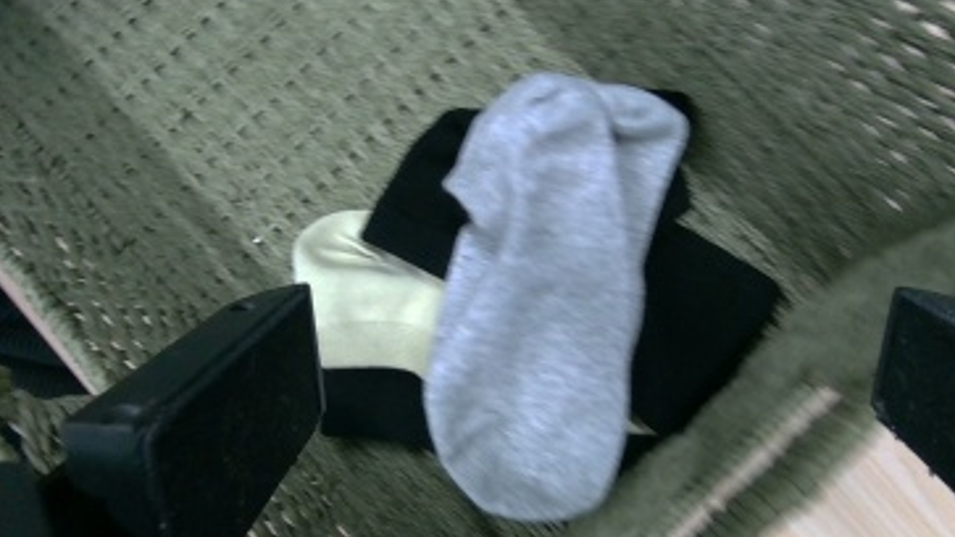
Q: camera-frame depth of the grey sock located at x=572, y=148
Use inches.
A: Roughly 7.8 inches.
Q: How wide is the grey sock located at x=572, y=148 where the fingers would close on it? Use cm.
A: It's about 7.3 centimeters across.
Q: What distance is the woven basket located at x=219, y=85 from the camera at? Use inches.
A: The woven basket located at x=219, y=85 sits about 10.6 inches away.
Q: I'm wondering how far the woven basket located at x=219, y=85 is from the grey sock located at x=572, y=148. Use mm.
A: Best guess: 183 millimeters.
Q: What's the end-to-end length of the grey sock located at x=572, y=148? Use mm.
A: That's around 153 millimeters.
